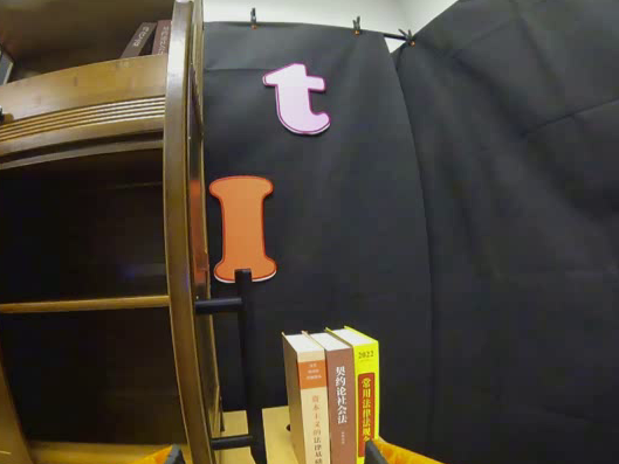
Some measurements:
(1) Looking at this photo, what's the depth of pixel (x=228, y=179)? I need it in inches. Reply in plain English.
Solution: Pixel (x=228, y=179) sits 40.0in from the camera.
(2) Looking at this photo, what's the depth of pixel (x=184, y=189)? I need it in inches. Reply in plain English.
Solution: Pixel (x=184, y=189) sits 6.6in from the camera.
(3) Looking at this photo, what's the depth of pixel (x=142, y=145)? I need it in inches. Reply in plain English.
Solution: Pixel (x=142, y=145) sits 17.9in from the camera.
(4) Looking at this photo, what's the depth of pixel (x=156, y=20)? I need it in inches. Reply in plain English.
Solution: Pixel (x=156, y=20) sits 30.2in from the camera.
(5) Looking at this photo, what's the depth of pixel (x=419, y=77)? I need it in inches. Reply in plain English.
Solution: Pixel (x=419, y=77) sits 45.6in from the camera.
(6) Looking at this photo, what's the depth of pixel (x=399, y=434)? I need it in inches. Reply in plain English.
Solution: Pixel (x=399, y=434) sits 38.3in from the camera.
